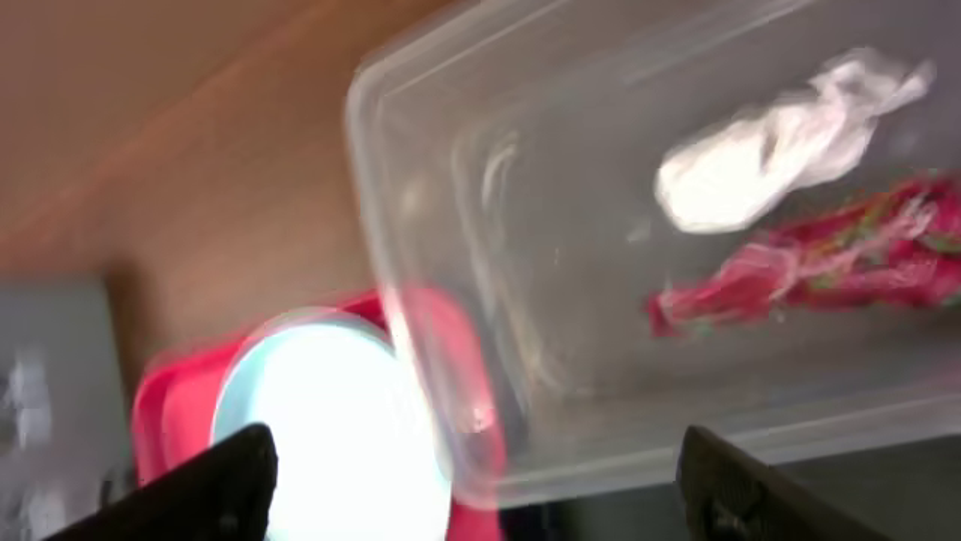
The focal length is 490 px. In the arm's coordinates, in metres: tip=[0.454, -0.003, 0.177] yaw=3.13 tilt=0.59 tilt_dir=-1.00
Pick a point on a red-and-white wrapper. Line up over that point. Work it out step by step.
Red-and-white wrapper: pixel (813, 263)
Going straight down, the gripper lands at: (591, 353)
Gap right in the picture ≈ 0.099 m
Gap up in the picture ≈ 0.046 m
Picture right, in the arm's axes = (cos(yaw), sin(yaw)) = (cos(3.13), sin(3.13)) = (-1.000, 0.012)
Picture up, in the arm's axes = (-sin(yaw), cos(yaw)) = (-0.012, -1.000)
Move = gap right × picture right + gap up × picture up = 0.099 × (-1.000, 0.012) + 0.046 × (-0.012, -1.000) = (-0.100, -0.045) m
New position = tip + move = (0.454, -0.003) + (-0.100, -0.045) = (0.354, -0.048) m
Length of the move = √((-0.100)² + (-0.045)²) = 0.110 m
Already lined up (within 0.02 m)? 0.110 ≥ 0.02, so no
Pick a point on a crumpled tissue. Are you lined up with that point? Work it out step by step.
Crumpled tissue: pixel (774, 143)
Going straight down, the gripper lands at: (591, 353)
Gap right in the picture ≈ 0.080 m
Gap up in the picture ≈ 0.093 m
Picture right, in the arm's axes = (cos(yaw), sin(yaw)) = (cos(3.13), sin(3.13)) = (-1.000, 0.012)
Picture up, in the arm's axes = (-sin(yaw), cos(yaw)) = (-0.012, -1.000)
Move = gap right × picture right + gap up × picture up = 0.080 × (-1.000, 0.012) + 0.093 × (-0.012, -1.000) = (-0.081, -0.092) m
New position = tip + move = (0.454, -0.003) + (-0.081, -0.092) = (0.373, -0.095) m
Length of the move = √((-0.081)² + (-0.092)²) = 0.123 m
Lined up (within 0.02 m)? 0.123 ≥ 0.02, so no
